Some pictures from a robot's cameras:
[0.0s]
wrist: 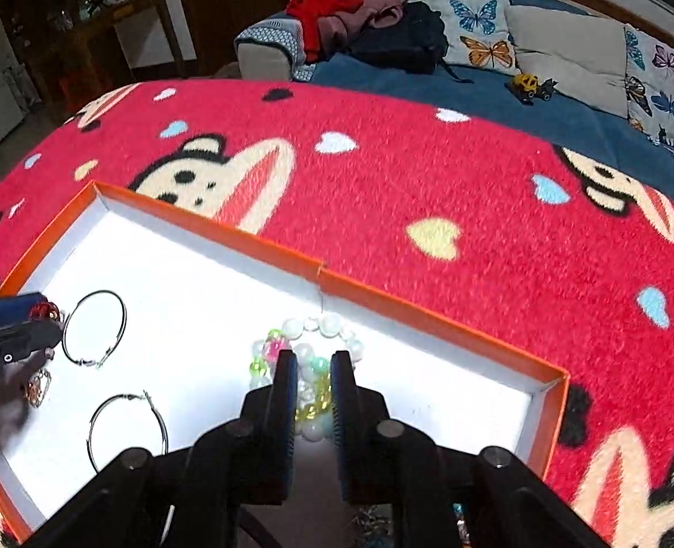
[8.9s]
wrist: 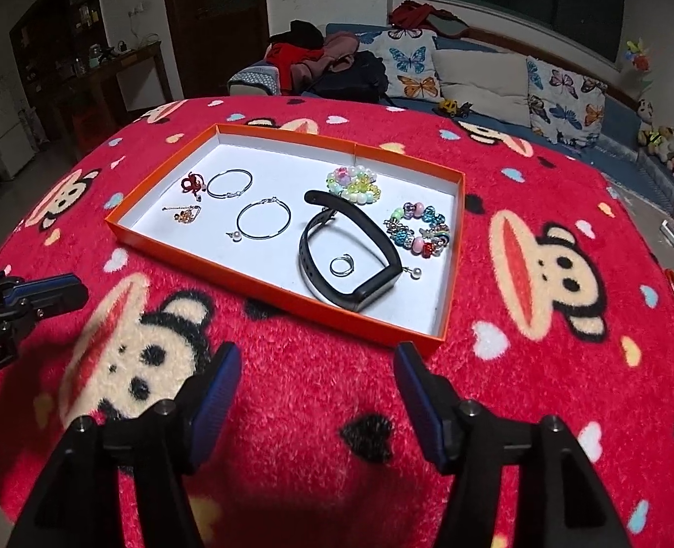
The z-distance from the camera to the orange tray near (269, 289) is 18.7 cm.
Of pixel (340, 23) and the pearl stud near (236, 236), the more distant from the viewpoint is pixel (340, 23).
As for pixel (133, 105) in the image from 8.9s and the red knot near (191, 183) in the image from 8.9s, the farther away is pixel (133, 105) in the image from 8.9s.
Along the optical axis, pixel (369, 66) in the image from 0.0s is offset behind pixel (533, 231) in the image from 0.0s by 89.2 cm.
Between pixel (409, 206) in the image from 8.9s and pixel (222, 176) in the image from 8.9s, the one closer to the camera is pixel (409, 206) in the image from 8.9s.
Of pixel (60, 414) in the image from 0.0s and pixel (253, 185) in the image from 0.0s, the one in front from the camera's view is pixel (60, 414) in the image from 0.0s.
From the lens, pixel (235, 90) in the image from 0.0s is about 32.9 cm away.
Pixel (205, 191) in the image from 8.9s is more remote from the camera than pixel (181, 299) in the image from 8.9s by 7.9 cm.
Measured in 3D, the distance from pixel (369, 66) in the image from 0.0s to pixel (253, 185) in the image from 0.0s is 111.0 cm.
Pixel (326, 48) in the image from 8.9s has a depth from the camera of 124.4 cm.
